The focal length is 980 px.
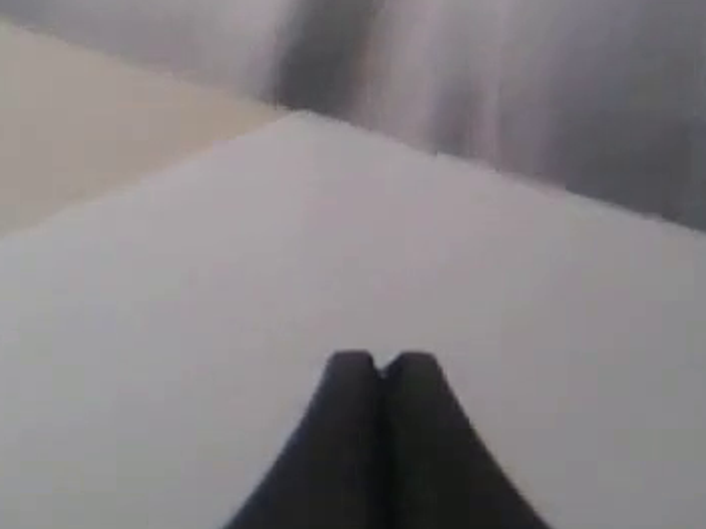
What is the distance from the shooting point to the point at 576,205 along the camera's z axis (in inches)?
28.41

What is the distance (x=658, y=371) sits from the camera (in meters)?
0.536

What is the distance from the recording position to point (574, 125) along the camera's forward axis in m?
0.827

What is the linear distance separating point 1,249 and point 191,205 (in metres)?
0.129

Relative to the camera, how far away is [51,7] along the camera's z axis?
1.163 metres

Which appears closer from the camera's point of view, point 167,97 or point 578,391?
point 578,391

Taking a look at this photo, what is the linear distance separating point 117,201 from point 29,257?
0.094 metres

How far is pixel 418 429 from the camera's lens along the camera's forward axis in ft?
0.318

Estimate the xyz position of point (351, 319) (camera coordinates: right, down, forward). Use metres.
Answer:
(-0.001, 0.031, 0.567)

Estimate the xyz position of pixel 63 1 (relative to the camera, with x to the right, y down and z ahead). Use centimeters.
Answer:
(-34.2, -31.1, 114.9)

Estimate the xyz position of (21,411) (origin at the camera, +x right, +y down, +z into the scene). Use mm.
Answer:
(-159, 70, 489)

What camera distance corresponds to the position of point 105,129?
84.8cm

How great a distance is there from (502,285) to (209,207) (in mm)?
215

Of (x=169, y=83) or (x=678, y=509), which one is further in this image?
(x=169, y=83)

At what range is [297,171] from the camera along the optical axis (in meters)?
0.749

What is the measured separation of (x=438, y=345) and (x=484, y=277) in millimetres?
85

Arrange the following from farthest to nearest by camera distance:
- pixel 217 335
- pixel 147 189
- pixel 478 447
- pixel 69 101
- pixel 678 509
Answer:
pixel 69 101, pixel 147 189, pixel 217 335, pixel 678 509, pixel 478 447

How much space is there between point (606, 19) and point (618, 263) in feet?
0.797

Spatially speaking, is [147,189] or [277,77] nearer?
[147,189]

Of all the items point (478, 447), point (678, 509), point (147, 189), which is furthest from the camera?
point (147, 189)

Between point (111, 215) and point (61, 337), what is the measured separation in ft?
0.488

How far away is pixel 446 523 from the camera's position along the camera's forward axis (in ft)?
0.269

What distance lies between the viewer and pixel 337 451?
0.093 m
